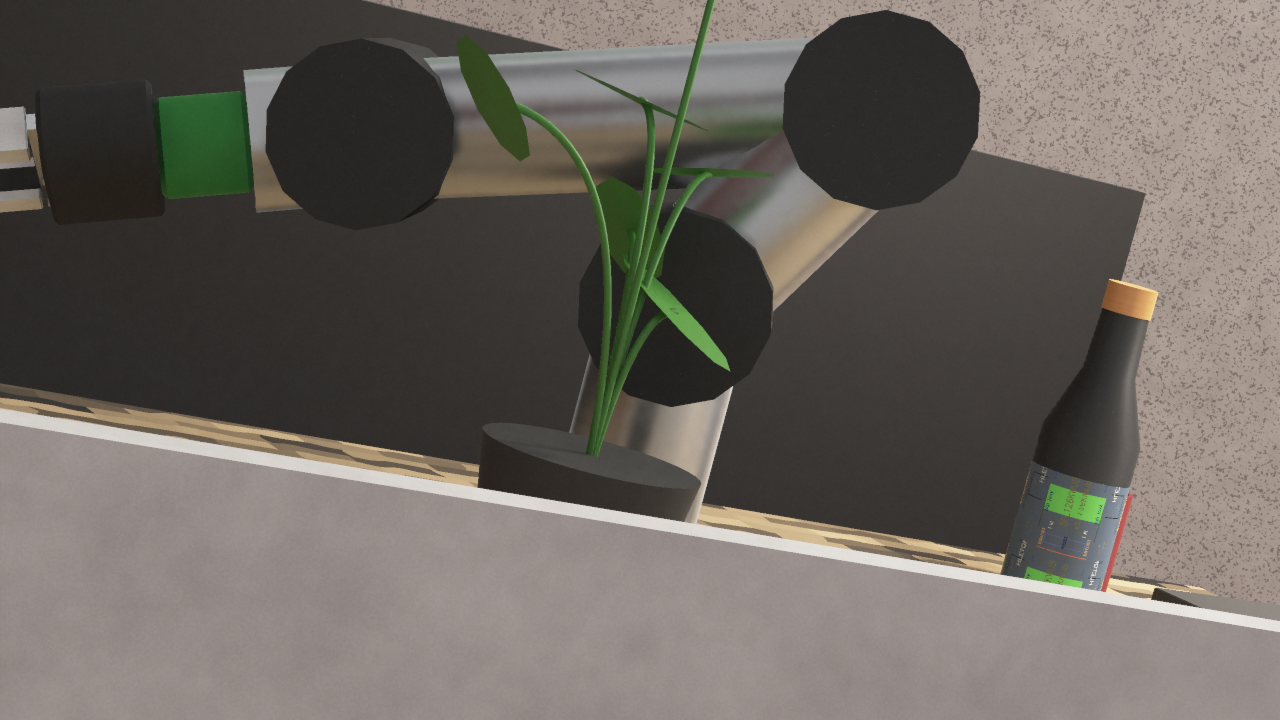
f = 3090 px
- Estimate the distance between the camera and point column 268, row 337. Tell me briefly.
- Depth: 7.1 feet.
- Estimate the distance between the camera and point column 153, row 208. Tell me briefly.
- Depth: 5.8 feet.
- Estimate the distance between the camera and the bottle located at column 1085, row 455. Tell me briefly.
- Depth: 6.0 feet.
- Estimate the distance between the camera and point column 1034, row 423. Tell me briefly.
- Depth: 8.1 feet.
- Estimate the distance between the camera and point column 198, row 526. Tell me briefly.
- Depth: 2.9 feet.
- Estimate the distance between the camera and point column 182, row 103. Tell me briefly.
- Depth: 5.7 feet.
